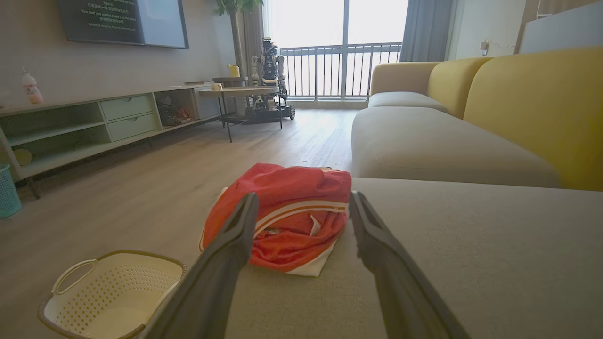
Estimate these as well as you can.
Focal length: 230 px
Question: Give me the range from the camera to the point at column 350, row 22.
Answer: 306.0 cm or so.

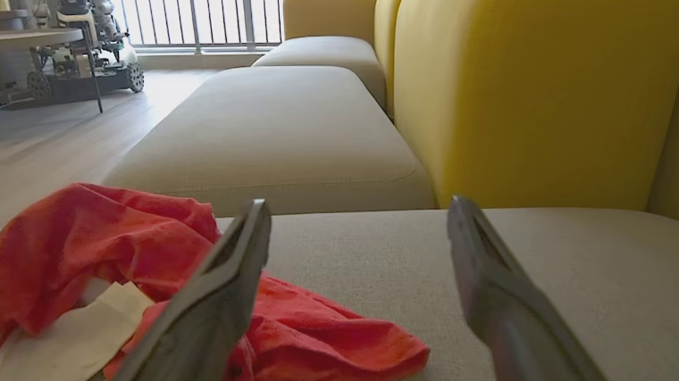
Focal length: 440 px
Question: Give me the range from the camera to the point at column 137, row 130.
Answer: 196.6 cm or so.

